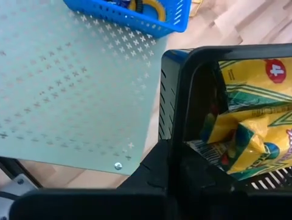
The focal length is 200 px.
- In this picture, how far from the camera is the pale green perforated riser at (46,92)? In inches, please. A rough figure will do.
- 9 in
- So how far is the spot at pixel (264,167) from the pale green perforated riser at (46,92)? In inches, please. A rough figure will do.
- 9 in
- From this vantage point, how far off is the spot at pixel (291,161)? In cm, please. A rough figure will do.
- 12 cm
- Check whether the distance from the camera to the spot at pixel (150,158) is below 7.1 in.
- yep
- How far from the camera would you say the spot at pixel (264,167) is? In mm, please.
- 113 mm
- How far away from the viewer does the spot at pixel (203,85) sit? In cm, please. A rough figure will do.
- 11 cm
